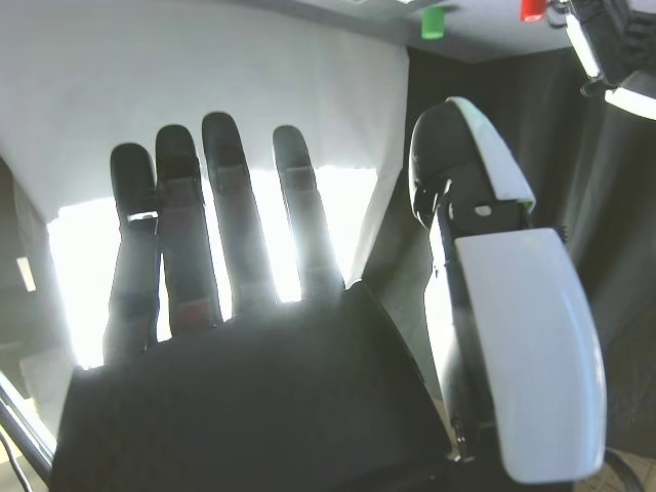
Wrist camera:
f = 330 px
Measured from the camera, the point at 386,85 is 71.6 centimetres away.
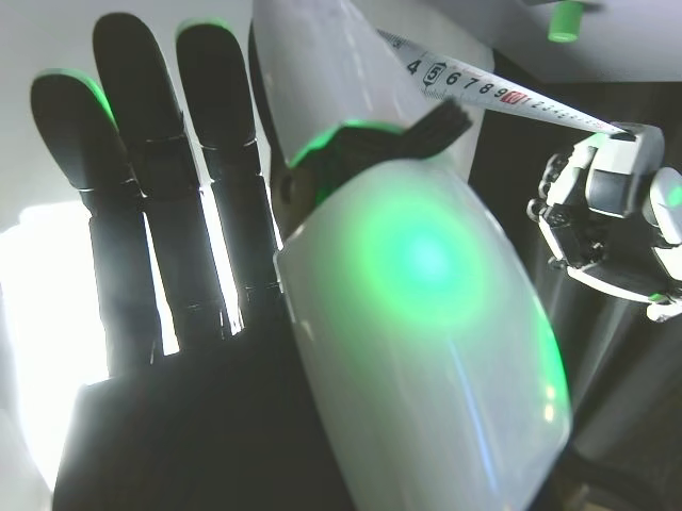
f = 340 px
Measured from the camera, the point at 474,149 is 70.5 centimetres away.
